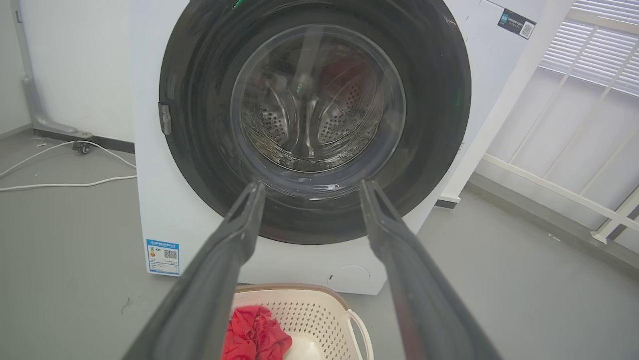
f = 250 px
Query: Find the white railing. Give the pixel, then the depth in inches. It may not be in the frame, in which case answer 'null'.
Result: (x=586, y=124), 53.0 inches
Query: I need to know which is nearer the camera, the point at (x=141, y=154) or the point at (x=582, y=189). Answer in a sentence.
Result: The point at (x=141, y=154) is the nearer one.
